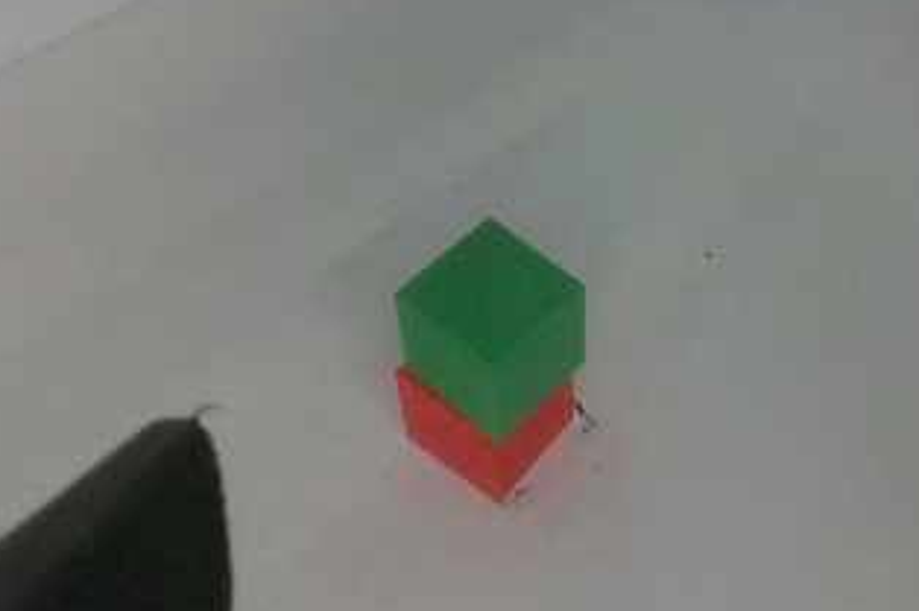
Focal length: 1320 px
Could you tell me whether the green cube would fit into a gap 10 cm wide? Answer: Yep.
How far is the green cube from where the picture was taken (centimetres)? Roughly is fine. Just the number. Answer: 47
